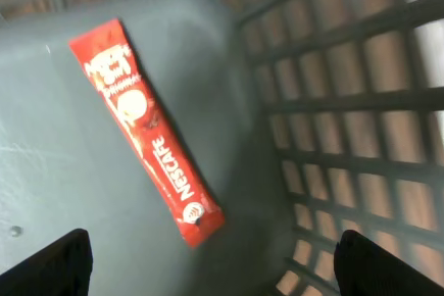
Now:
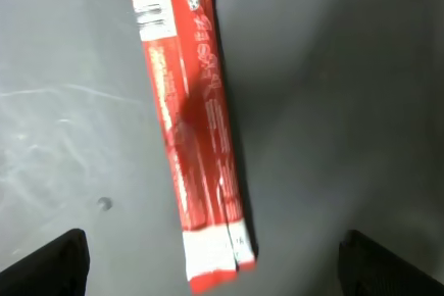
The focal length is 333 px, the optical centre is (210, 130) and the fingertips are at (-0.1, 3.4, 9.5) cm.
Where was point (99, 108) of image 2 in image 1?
[5, 159]
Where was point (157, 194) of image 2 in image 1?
[58, 217]
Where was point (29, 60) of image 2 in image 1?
out of view
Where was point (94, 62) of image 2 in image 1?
out of view
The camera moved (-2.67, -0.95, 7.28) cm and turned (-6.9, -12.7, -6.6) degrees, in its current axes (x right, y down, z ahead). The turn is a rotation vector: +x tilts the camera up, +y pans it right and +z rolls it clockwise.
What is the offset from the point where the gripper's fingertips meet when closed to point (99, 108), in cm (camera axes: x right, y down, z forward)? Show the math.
Same point in image 1: (5, 159)
Lens distortion: small
Without the rotation = (5, 159) rotated by (6.9, 12.7, 6.6) degrees = (96, 100)
Parallax in y = 100 - 108 = -8 px, too small to triangulate
Depth ≈ 13.9 cm
Right of the camera = (x - centre x) · depth / focal length = (99 - 210) · 13.9 / 333 = -4.6 cm
Down from the camera = (y - centre y) · depth / focal length = (108 - 130) · 13.9 / 333 = -0.9 cm
From the fingertips = (right, down, depth) - fingertips = (-4.6, -0.9, 13.9) - (-0.1, 3.4, 9.5) = (-4.5, -4.3, 4.4) cm
Would the fingertips close on that exact spot? no
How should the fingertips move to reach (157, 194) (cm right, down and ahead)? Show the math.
Same point in image 1: (58, 217)
Lens distortion: small
Without the rotation = (58, 217) rotated by (6.9, 12.7, 6.6) degrees = (136, 158)
Parallax in y = 158 - 194 = -36 px
Pixels from centre = 158 - 130 = 28 px
Depth = (focal length · move down - pixels from centre · move ahead) / parallax = (333 · (-0.95) - 28 · 7.28) / (-36) = (-316.35 - 203.84) / (-36) = -520.19 / (-36) = 14.4 cm
Right of the camera = (x - centre x) · depth / focal length = (157 - 210) · 14.4 / 333 = -2.3 cm
Down from the camera = (y - centre y) · depth / focal length = (194 - 130) · 14.4 / 333 = 2.8 cm
From the fingertips = (right, down, depth) - fingertips = (-2.3, 2.8, 14.4) - (-0.1, 3.4, 9.5) = (-2.2, -0.6, 4.9) cm
Would the fingertips close on that exact spot? no
